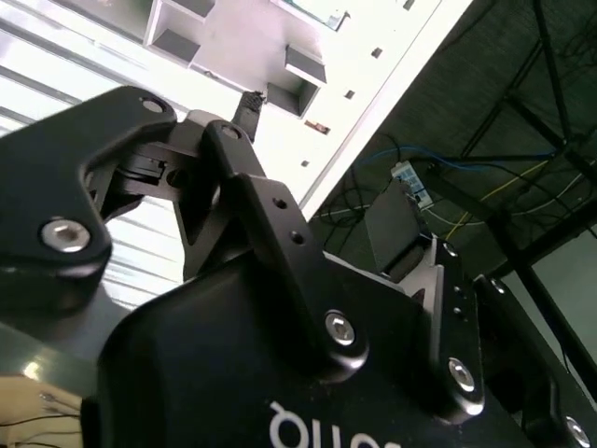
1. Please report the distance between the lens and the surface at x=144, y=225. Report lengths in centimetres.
41.9 centimetres
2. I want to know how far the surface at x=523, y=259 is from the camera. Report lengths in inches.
47.2 inches
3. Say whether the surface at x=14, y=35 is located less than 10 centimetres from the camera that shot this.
No
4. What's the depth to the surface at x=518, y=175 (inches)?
52.6 inches
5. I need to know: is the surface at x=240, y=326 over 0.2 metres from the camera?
No
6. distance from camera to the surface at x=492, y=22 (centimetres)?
102.4 centimetres
